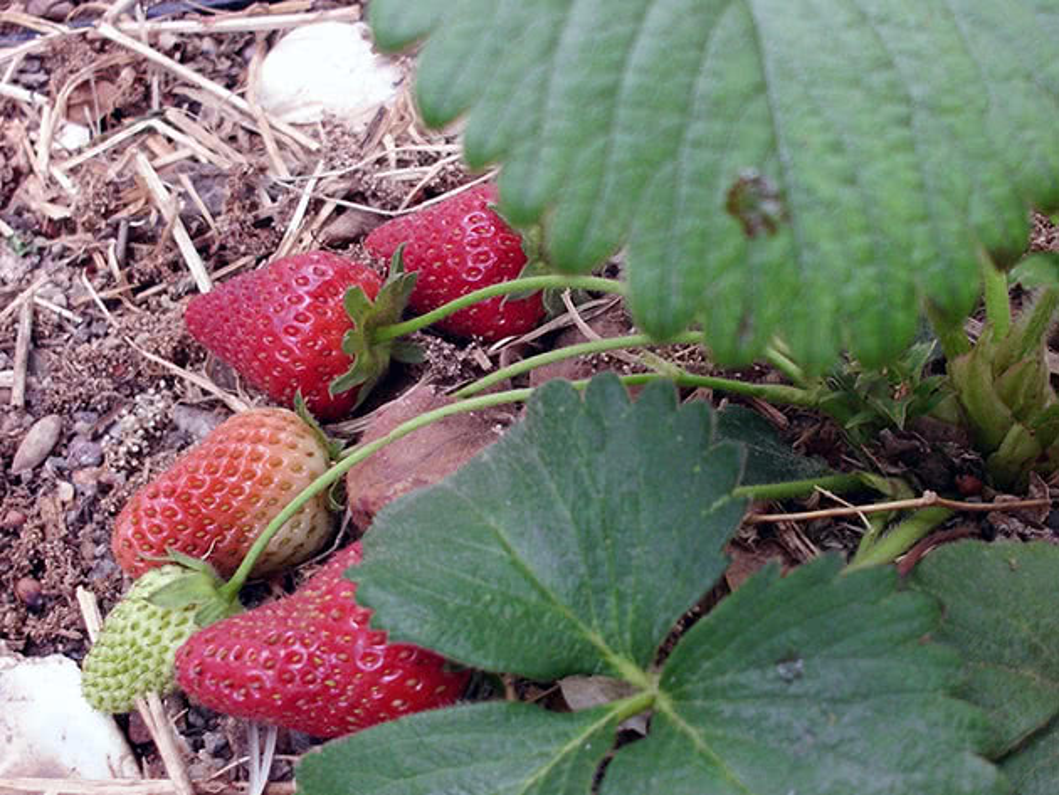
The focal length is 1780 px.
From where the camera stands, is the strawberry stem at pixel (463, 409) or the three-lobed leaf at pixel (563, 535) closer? the three-lobed leaf
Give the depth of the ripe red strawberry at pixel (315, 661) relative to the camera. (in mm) 238mm
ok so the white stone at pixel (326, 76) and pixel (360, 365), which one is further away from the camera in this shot the white stone at pixel (326, 76)
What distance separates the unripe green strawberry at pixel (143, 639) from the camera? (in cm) 25.5cm
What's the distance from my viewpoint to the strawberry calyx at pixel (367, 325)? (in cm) 27.4cm
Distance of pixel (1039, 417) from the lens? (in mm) 239mm
